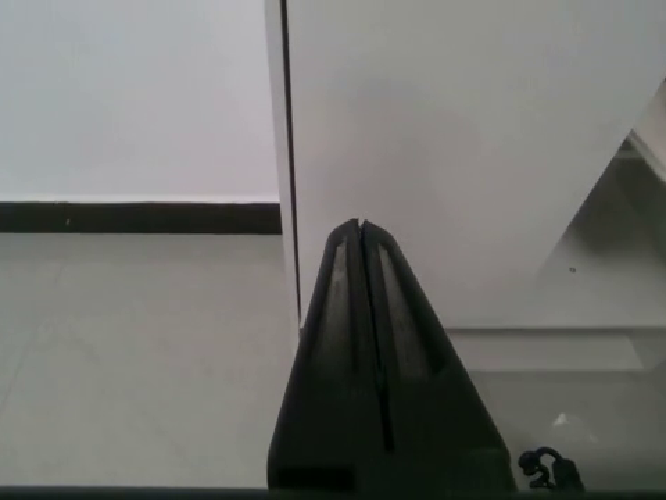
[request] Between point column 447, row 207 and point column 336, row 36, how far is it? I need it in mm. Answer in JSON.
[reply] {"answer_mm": 152}
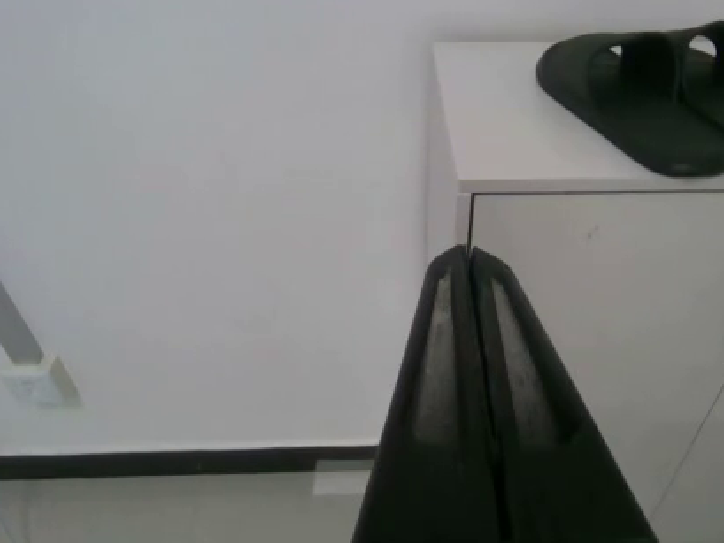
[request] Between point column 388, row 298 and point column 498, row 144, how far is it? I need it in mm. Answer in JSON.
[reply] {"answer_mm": 382}
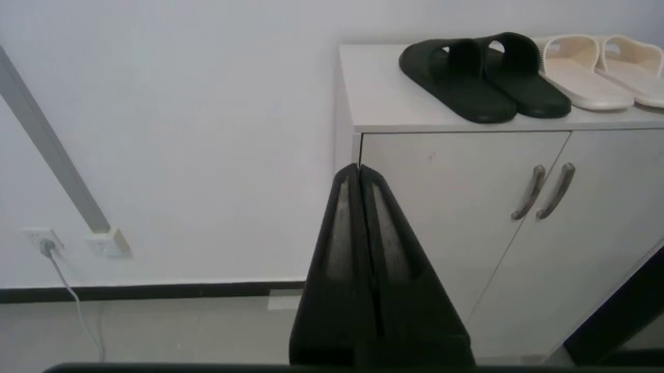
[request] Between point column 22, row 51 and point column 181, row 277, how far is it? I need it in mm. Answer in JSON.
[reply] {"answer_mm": 581}
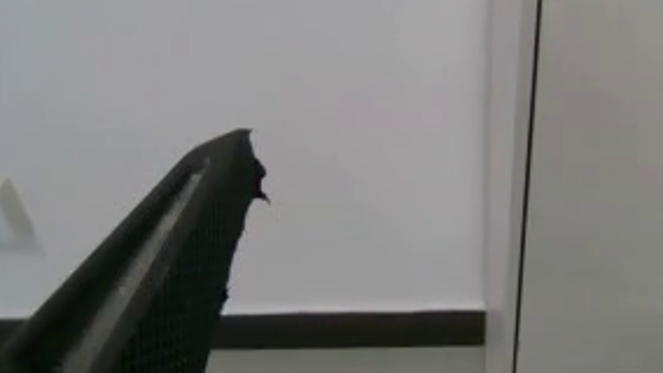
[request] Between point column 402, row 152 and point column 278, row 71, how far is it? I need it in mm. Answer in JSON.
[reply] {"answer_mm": 145}
